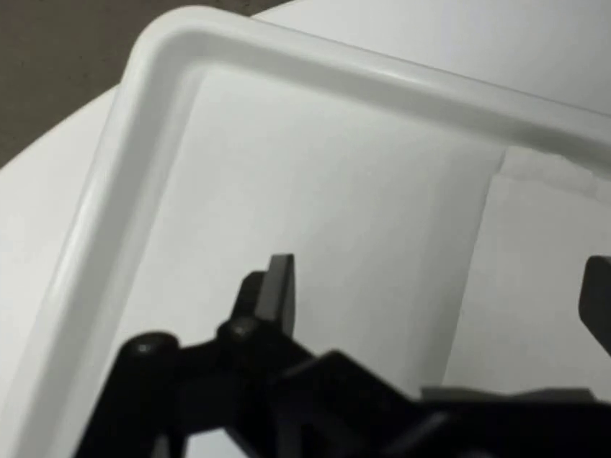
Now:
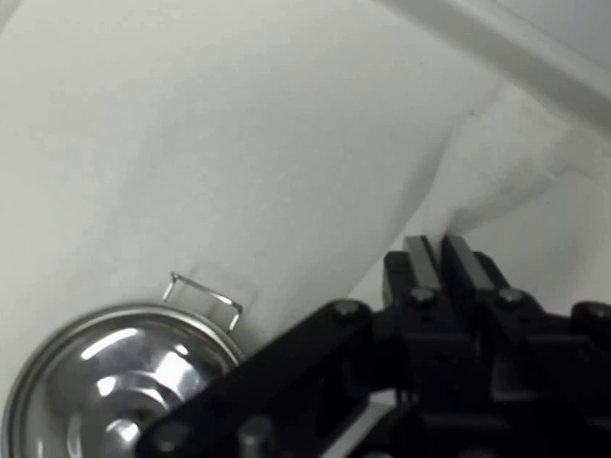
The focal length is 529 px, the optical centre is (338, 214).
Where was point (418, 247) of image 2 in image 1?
on the gripper
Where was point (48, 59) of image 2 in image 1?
[186, 284]
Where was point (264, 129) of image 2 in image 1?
[412, 300]
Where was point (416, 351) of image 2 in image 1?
on the gripper
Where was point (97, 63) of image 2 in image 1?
[233, 275]
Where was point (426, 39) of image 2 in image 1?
[553, 165]
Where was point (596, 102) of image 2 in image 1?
out of view
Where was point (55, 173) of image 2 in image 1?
hidden
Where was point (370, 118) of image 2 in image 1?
[517, 262]
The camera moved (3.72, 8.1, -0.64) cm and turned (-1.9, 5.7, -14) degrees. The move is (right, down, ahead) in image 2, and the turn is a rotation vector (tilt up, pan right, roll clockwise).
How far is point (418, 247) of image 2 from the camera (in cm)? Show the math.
In image 1: it moves with the camera, so can't triangulate
Depth by eye ≈ 16.4 cm
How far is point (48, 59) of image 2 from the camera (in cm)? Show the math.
In image 1: (186, 284)
Lens distortion: small
With the camera's turn undone = (186, 284) rotated by (1.9, -5.7, 14) degrees = (117, 222)
Disparity in y = 222 - 59 = 163 px
Pixels from centre = 222 - 214 = 8 px
Depth = (focal length × move down - pixels from centre × move ahead) / disparity = (529 × 8.1 - 8 × (-0.64)) / 163 = (4284.9 - (-5.12)) / 163 = 4290.02 / 163 = 26.3 cm
